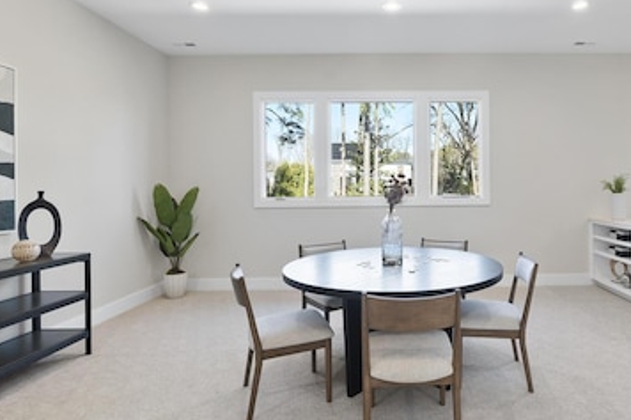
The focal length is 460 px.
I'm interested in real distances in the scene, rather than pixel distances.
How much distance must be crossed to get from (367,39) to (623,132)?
3.29 metres

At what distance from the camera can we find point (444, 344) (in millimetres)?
2251

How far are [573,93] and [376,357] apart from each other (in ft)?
15.0

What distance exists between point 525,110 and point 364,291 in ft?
13.2

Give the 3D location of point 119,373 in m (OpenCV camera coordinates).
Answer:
(-1.25, 1.07, 3.40)

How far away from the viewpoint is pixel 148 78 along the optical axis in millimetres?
5393

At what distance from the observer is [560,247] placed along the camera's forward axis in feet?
16.8

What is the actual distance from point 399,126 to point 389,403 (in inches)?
142

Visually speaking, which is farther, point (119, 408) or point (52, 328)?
point (52, 328)

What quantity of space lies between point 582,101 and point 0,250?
577 centimetres

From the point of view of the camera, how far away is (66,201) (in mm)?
4213

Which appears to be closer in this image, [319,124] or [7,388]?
[7,388]

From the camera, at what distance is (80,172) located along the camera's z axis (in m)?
4.38

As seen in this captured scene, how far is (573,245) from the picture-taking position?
5104mm

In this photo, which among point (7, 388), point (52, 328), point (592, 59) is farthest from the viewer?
point (592, 59)

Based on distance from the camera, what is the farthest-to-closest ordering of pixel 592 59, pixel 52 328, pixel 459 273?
pixel 592 59 > pixel 52 328 > pixel 459 273

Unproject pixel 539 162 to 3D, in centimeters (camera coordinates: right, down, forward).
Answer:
(275, -58, 515)

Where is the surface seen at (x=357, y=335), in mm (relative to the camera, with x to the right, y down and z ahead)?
(268, 728, 2702)

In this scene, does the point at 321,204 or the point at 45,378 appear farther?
the point at 321,204

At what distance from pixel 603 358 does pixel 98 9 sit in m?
5.01

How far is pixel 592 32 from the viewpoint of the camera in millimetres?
4207

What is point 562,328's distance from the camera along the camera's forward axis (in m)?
3.60

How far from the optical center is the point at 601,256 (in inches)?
188
